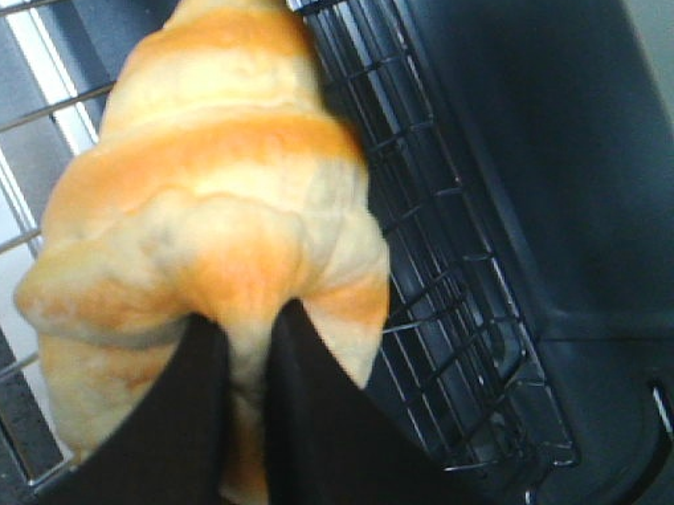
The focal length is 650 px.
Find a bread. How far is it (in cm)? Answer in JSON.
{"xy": [216, 200], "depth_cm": 10.6}
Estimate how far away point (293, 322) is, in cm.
10.2
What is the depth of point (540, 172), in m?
0.259
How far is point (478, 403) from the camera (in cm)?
27.1
